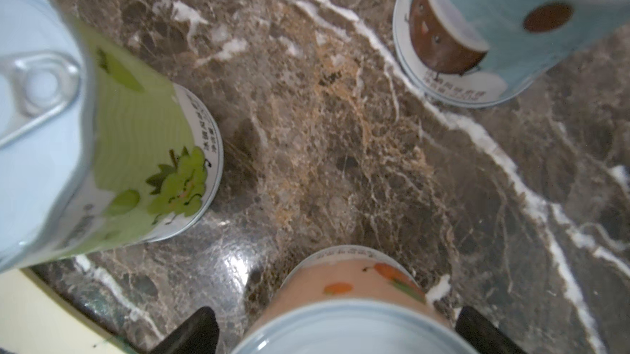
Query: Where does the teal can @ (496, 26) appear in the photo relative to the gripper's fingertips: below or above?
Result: In the photo, the teal can @ (496, 26) is above the gripper's fingertips.
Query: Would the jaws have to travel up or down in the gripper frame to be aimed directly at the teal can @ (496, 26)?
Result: It's up.
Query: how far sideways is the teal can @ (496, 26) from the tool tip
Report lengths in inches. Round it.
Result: From here, 2 in right.
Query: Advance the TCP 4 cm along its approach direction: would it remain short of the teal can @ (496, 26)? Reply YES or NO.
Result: NO
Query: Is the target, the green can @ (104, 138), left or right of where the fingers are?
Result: Going by the photo, left.
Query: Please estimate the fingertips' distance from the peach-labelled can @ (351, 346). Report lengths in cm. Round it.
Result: I estimate 4 cm.
